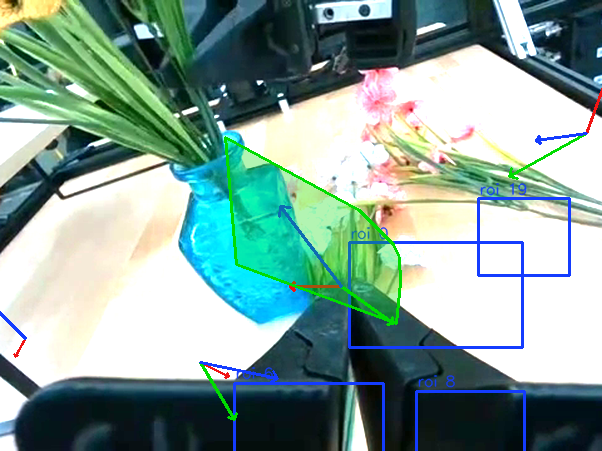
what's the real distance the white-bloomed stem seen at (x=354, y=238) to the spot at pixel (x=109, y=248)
Looks like 0.300 metres.
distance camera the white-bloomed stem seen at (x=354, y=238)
Its depth is about 0.309 metres.
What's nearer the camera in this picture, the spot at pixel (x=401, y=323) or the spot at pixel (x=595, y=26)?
Going with the spot at pixel (x=401, y=323).
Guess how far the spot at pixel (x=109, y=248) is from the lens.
It's roughly 0.459 metres from the lens.
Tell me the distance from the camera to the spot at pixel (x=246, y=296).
The depth is 0.271 metres.
